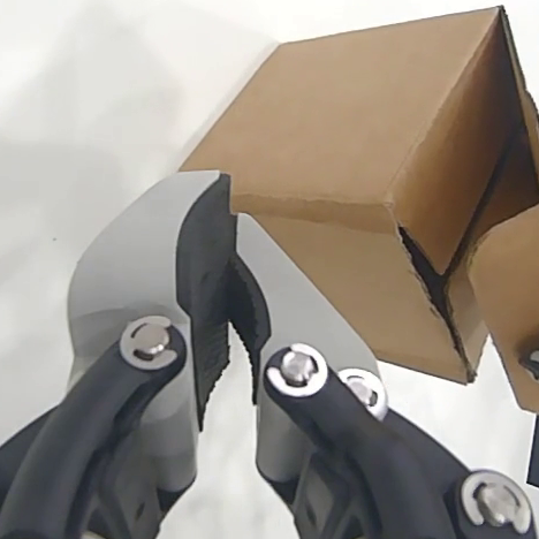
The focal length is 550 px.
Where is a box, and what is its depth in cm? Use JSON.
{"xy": [393, 156], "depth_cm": 13.2}
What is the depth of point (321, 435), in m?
0.08
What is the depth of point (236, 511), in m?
0.21
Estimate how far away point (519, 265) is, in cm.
12.2
